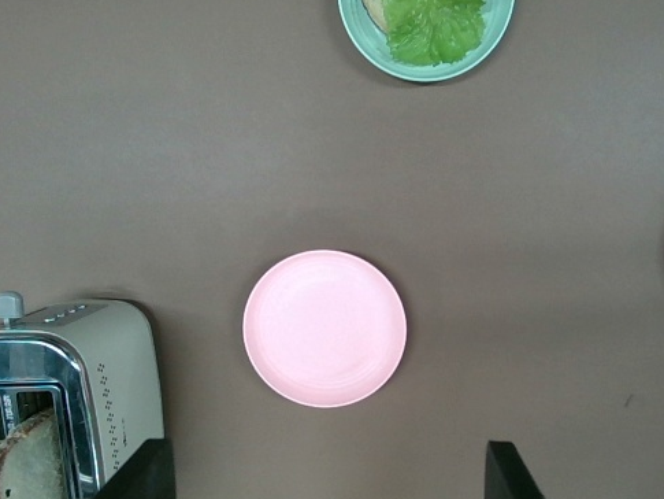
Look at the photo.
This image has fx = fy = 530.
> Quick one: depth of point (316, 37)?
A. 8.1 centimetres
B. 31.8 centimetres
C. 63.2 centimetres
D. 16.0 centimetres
C.
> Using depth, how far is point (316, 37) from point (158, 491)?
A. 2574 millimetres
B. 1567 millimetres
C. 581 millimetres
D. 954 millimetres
C.
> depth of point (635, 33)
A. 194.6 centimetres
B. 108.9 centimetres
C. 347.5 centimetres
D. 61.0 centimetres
D.
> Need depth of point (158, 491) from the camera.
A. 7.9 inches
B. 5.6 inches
B.
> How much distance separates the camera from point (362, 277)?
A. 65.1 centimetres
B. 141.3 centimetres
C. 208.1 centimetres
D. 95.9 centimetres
A.
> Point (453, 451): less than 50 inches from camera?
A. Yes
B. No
A.
